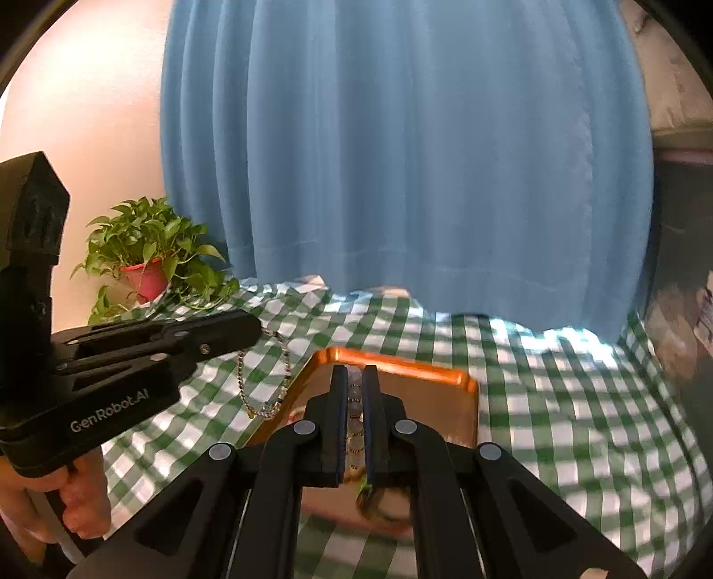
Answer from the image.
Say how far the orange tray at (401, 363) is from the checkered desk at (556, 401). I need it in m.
They're about 0.252 metres apart.
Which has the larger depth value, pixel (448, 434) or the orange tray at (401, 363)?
Looks like the orange tray at (401, 363).
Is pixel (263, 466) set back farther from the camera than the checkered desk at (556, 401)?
no
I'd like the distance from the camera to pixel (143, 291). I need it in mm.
Maybe 545 millimetres.
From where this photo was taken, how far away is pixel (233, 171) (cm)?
Roughly 56.5 centimetres from the viewpoint.
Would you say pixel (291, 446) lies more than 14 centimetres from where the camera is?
no
